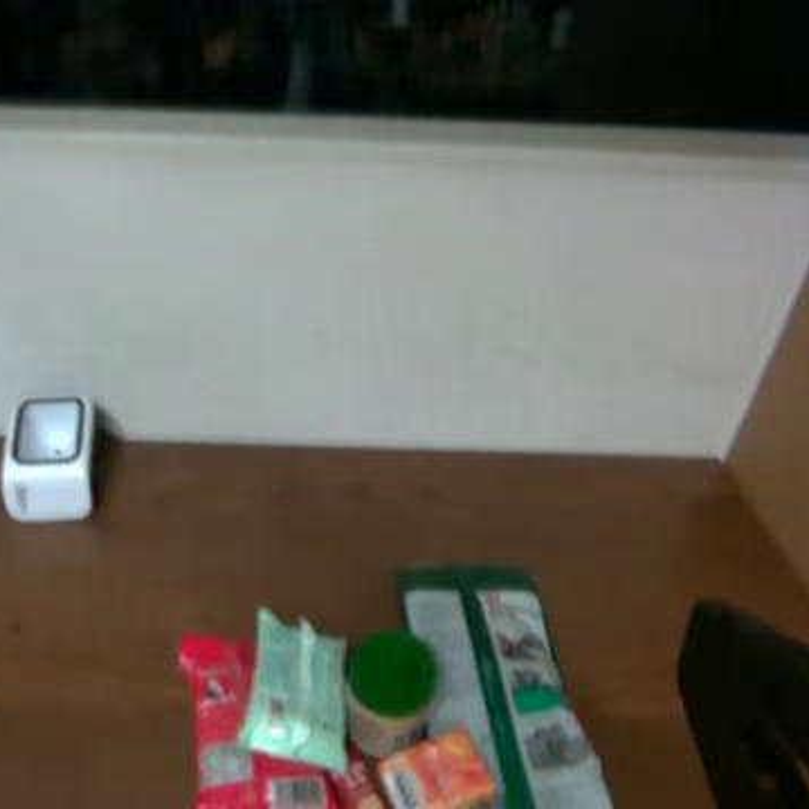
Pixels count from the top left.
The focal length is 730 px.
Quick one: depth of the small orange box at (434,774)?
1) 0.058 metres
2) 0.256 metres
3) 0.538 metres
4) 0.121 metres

3

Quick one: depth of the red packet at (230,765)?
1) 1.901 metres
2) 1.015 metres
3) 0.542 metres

3

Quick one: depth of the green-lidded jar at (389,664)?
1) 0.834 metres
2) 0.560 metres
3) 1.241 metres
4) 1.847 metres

2

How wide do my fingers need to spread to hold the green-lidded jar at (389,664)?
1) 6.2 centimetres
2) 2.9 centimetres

1

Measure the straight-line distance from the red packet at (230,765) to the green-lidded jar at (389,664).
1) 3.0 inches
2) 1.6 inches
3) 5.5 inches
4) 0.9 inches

3

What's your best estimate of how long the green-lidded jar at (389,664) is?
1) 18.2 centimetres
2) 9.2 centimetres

2

